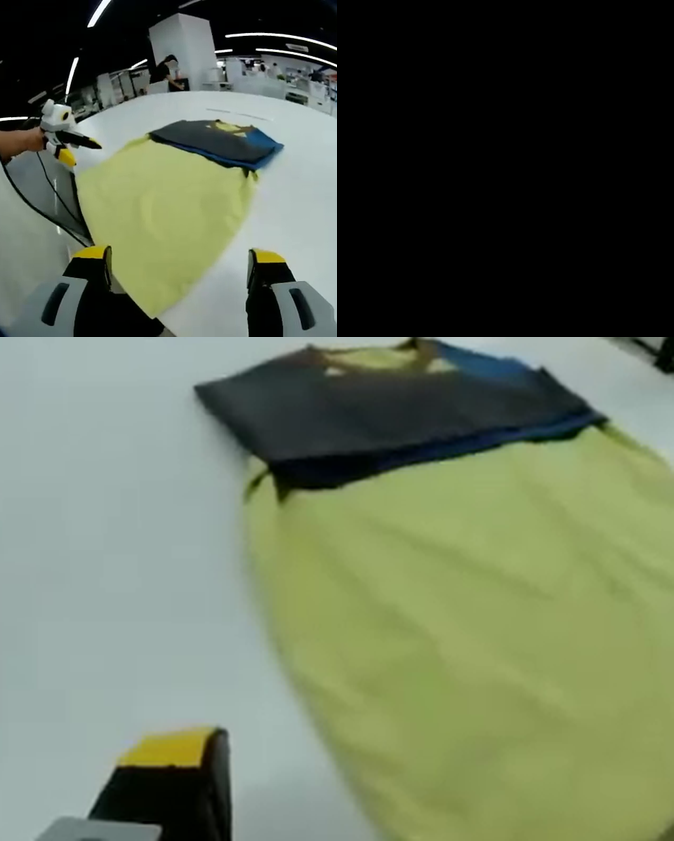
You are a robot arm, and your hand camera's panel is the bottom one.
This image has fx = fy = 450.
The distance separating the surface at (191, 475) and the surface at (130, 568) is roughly 7.7 centimeters.
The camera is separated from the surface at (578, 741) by 15.9 centimeters.
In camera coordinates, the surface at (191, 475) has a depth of 26.4 centimeters.
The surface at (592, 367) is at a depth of 46.6 centimeters.
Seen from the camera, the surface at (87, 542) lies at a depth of 22.7 centimeters.
